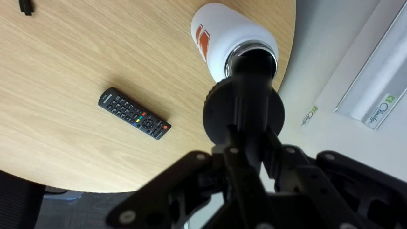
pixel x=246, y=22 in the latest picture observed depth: 0.276 meters
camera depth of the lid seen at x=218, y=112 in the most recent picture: 0.182 meters
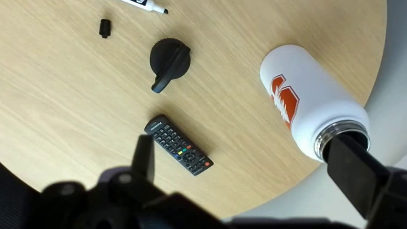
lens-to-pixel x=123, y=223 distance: 0.114 meters
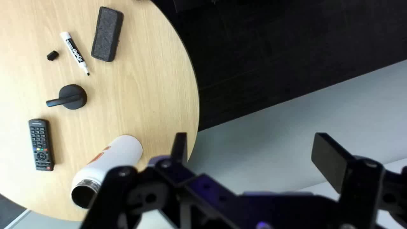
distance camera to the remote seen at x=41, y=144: 0.658 meters
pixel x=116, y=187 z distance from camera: 0.097 meters
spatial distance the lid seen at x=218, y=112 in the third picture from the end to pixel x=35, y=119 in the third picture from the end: 0.475 meters
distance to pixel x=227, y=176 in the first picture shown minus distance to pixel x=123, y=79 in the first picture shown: -0.374 meters
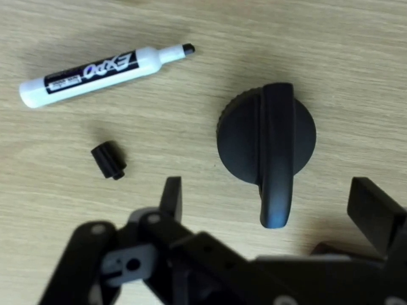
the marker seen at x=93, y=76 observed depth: 0.199 meters
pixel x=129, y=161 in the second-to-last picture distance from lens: 0.586 meters
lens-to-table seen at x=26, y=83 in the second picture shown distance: 0.546 meters
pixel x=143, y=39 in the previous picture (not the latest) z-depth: 0.595 meters
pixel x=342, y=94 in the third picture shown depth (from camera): 1.125 meters
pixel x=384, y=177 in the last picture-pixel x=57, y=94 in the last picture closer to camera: pixel x=57, y=94 in the last picture
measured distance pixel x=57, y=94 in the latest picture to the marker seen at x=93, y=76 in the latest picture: 0.028 meters
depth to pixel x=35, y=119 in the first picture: 0.488 meters
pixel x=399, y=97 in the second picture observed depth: 0.626 meters
